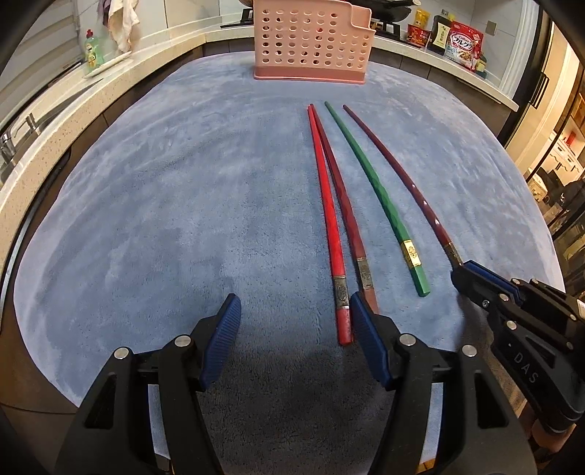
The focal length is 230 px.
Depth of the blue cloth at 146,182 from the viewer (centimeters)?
16.2 centimeters.

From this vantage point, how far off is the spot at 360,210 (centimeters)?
15.8 centimeters.

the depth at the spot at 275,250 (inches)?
5.4 inches.

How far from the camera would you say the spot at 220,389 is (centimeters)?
9.4 centimeters.

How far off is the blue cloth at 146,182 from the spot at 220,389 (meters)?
0.171 meters.

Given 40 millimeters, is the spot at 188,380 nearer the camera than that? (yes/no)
No.

